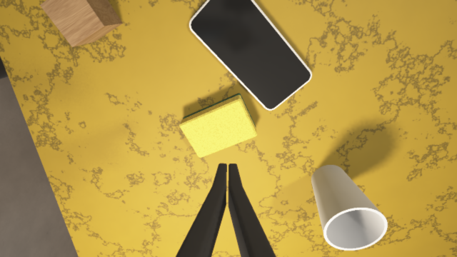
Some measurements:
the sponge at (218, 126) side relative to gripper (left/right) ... left
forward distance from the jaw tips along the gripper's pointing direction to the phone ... 191 millimeters
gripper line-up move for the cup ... right by 131 millimeters, then down by 126 millimeters
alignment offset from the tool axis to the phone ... right by 25 millimeters, then up by 37 millimeters
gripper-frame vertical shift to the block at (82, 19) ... up by 68 millimeters
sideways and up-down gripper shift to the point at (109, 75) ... left by 152 millimeters, then up by 4 millimeters
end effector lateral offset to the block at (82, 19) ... left by 144 millimeters
